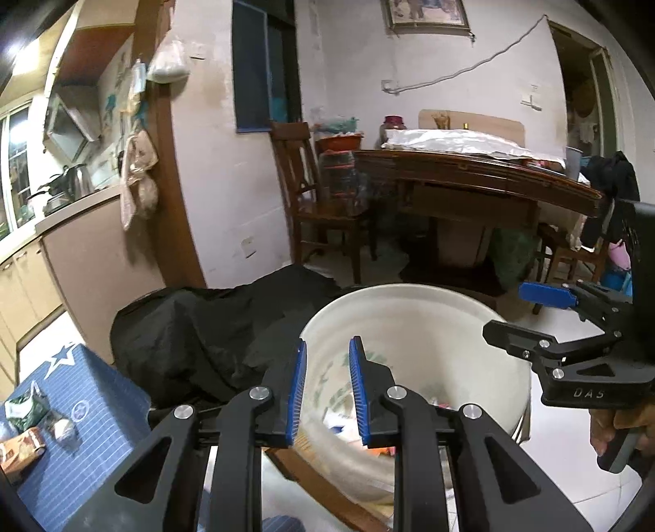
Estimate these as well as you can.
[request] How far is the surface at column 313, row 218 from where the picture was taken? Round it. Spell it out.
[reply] One hundred thirty-seven centimetres
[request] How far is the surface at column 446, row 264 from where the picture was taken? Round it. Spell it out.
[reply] One hundred nine centimetres
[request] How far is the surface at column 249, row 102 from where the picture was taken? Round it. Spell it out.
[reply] One hundred three centimetres
